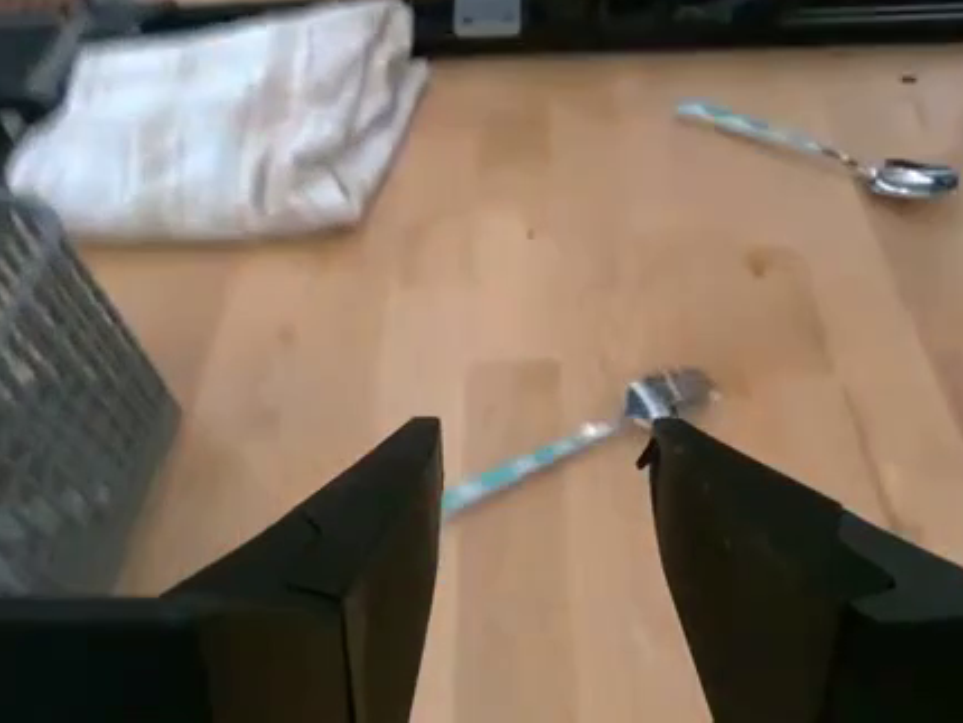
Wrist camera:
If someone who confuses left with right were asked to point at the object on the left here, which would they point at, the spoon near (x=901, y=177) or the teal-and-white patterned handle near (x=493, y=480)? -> the spoon
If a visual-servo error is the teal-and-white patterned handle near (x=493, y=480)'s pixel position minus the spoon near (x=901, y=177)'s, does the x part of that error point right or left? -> left
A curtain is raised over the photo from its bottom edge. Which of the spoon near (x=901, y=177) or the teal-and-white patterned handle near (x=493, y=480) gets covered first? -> the teal-and-white patterned handle
